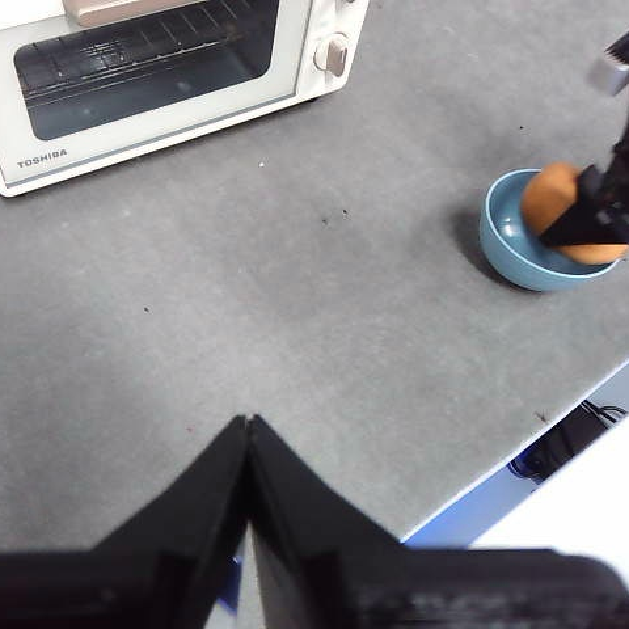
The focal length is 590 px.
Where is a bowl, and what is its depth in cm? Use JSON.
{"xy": [513, 241], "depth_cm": 54.0}
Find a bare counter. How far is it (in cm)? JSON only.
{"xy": [147, 302], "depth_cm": 49.7}
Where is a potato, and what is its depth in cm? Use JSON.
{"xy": [554, 199], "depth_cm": 49.3}
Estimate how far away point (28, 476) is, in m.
0.417
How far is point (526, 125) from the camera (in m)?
0.654
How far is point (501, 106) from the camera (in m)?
0.666
